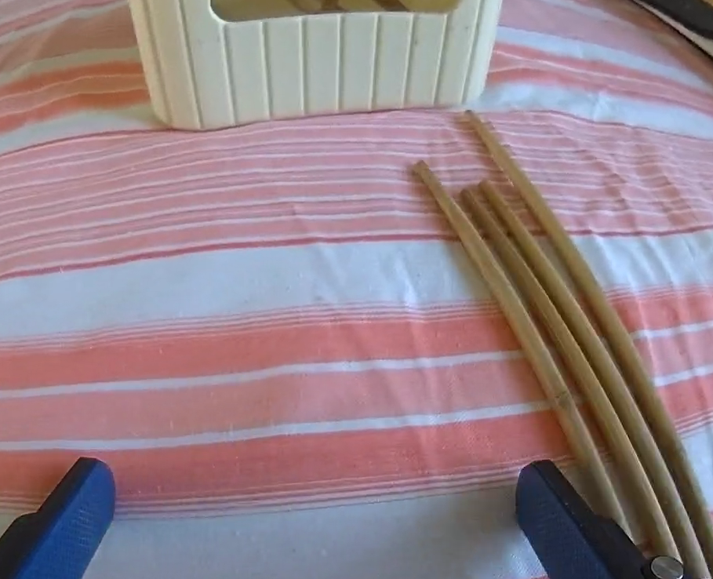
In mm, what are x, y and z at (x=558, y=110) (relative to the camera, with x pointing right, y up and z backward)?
(106, 94, -225)

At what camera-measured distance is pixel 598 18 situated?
1.171 ft

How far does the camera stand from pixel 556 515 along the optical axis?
0.086m

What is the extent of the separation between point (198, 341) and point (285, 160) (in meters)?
0.083

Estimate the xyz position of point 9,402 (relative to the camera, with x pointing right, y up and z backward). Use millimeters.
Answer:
(-99, -31, -110)

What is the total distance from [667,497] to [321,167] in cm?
16.0

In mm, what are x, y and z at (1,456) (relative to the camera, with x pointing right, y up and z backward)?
(-96, -44, -100)

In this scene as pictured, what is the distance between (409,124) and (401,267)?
0.262 ft

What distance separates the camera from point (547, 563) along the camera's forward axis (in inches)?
3.40

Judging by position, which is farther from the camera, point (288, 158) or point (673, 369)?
point (288, 158)

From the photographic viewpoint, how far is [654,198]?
0.619ft

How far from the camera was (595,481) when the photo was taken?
0.111 metres

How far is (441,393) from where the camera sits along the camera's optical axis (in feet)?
0.409

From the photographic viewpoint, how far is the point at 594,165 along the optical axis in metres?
0.198

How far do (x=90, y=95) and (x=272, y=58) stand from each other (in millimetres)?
111

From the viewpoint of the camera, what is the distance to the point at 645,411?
0.124m

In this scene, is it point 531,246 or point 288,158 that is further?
point 288,158

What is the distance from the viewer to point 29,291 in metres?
0.135

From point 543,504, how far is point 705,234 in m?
0.165

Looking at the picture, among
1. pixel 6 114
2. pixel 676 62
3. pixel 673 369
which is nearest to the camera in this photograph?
pixel 673 369

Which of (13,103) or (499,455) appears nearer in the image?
(499,455)

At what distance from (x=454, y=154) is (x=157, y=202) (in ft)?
0.382

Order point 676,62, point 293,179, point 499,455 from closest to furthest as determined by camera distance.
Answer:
1. point 499,455
2. point 293,179
3. point 676,62
